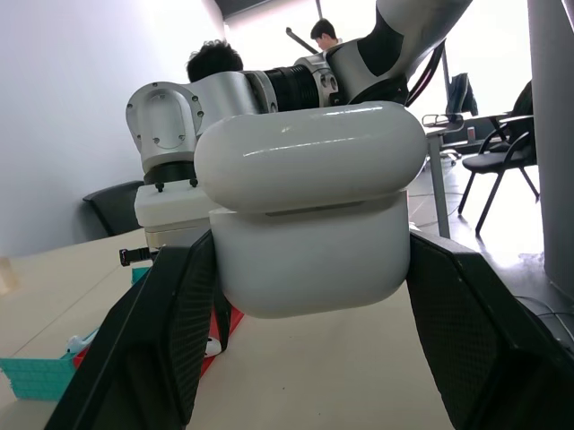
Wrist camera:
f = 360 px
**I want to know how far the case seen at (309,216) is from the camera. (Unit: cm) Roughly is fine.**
8 cm

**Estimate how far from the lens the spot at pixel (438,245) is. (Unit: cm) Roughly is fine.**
8 cm

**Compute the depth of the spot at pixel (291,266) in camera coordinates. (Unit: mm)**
84 mm

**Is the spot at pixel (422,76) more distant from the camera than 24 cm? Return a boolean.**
true

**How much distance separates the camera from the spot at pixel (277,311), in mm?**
87 mm

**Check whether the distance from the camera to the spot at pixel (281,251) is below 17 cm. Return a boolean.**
true

